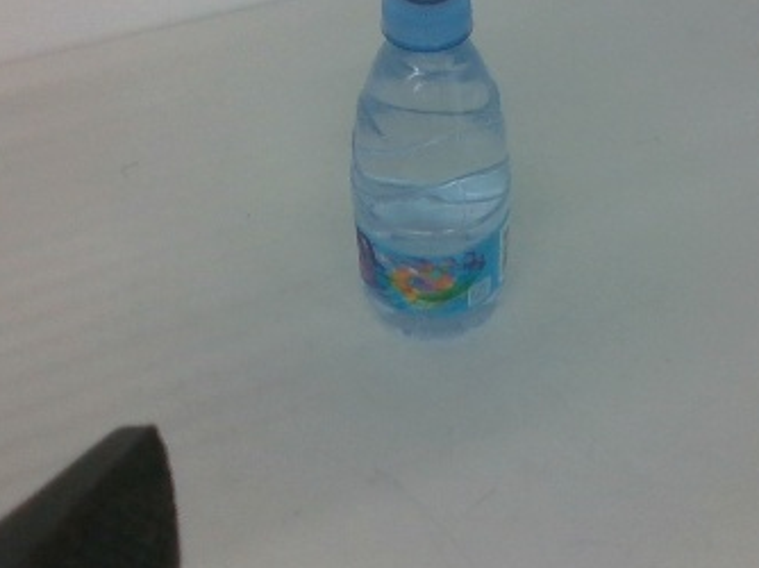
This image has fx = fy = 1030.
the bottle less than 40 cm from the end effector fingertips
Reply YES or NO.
YES.
